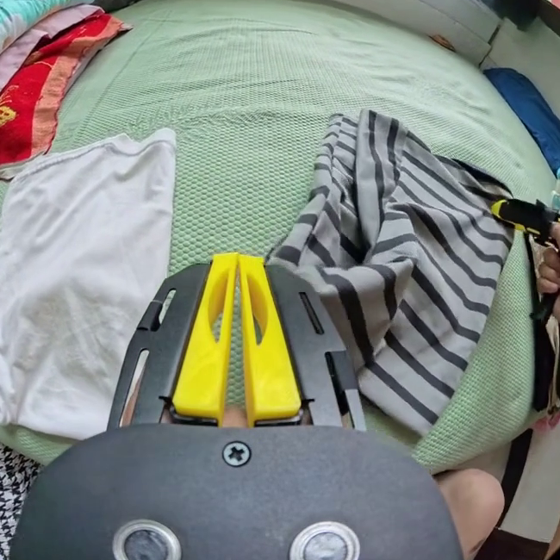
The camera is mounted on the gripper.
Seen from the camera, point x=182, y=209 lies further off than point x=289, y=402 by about eighteen centimetres.
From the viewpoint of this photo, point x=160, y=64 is thirty-three centimetres away.
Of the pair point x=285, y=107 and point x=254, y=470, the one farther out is point x=285, y=107.
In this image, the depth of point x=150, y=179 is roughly twenty-three centimetres.
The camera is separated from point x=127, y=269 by twenty centimetres.
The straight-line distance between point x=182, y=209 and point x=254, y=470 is twenty-five centimetres.
